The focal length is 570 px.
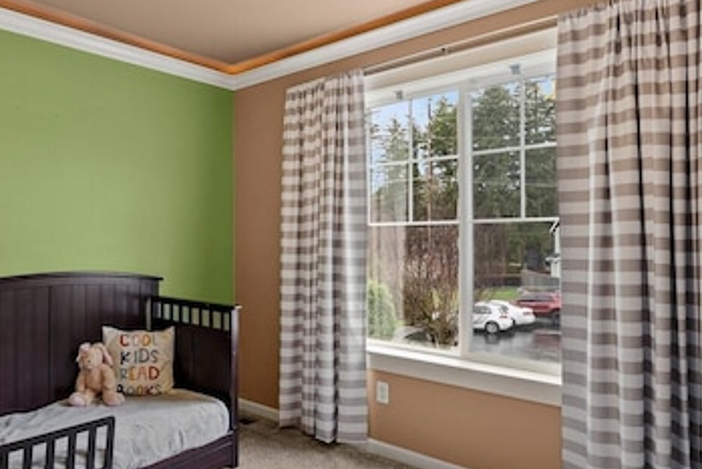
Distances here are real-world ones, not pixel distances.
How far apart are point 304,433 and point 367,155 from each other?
1.72 metres

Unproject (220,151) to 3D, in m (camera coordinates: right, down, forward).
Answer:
(-0.94, -0.58, 3.89)

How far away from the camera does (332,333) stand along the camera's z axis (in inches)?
131

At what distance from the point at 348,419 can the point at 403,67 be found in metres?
2.00

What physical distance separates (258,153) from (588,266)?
2146 millimetres

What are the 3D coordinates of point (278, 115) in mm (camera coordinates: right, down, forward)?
(-508, -793, 3770)

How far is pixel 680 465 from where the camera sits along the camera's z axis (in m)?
2.44

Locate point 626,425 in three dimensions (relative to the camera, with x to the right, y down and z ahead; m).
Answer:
(1.03, 0.75, 2.48)

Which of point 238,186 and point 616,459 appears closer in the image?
point 616,459

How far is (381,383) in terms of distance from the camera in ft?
10.9

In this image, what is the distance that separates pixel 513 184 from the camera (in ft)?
10.1

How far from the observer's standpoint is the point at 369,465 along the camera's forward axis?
10.2 feet

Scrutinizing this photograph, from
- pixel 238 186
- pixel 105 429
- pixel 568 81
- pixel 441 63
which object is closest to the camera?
pixel 105 429

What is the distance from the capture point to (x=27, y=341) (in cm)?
261

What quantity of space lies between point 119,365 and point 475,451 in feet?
6.16

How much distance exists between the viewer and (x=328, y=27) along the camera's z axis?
3.23m

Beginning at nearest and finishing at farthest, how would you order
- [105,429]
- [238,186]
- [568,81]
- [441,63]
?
[105,429] < [568,81] < [441,63] < [238,186]

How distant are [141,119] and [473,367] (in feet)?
7.70

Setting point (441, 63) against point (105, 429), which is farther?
point (441, 63)

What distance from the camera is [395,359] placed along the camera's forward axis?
10.7 ft

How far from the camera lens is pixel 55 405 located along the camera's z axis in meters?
2.62

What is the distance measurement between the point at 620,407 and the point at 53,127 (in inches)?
115
